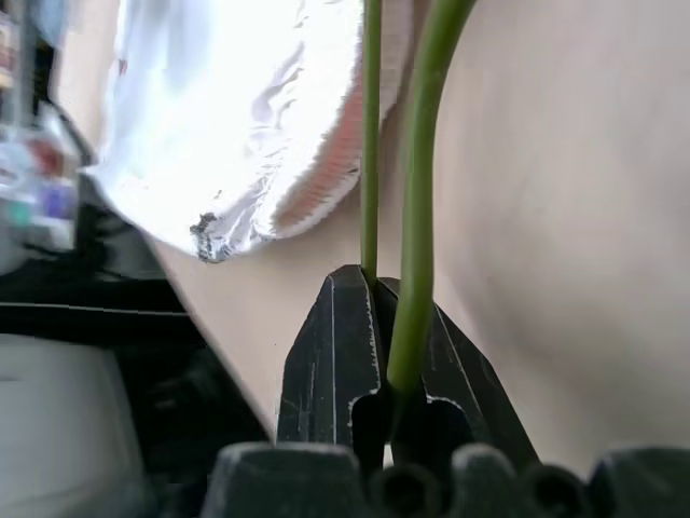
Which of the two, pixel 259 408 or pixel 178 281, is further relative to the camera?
pixel 178 281

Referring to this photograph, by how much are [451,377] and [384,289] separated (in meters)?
0.03

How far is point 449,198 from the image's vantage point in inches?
4.51

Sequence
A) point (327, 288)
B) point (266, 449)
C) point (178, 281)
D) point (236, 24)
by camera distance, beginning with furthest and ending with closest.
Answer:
point (178, 281) > point (236, 24) > point (327, 288) > point (266, 449)

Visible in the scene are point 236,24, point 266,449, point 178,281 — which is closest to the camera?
point 266,449

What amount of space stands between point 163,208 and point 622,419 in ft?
0.74

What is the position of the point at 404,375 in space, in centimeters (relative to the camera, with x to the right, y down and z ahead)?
(0.9, 1.6, 6.0)

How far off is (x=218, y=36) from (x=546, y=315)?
186 millimetres

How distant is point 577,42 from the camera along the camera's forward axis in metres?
0.09

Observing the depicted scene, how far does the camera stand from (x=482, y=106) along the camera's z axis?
4.23 inches

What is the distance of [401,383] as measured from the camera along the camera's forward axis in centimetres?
6.1

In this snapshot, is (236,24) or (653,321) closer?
(653,321)

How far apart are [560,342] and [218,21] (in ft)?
0.65

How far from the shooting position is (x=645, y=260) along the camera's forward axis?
0.272ft

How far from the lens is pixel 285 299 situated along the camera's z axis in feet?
0.54

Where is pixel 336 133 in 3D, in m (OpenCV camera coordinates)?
(-0.001, -0.036, 0.121)

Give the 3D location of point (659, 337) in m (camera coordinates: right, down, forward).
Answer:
(0.061, 0.015, 0.081)

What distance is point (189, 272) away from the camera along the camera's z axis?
237 mm

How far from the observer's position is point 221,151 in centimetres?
19.1

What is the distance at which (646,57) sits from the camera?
0.08 metres

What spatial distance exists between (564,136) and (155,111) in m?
0.23

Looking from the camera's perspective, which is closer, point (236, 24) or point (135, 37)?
point (236, 24)

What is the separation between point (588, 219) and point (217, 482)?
0.09 meters
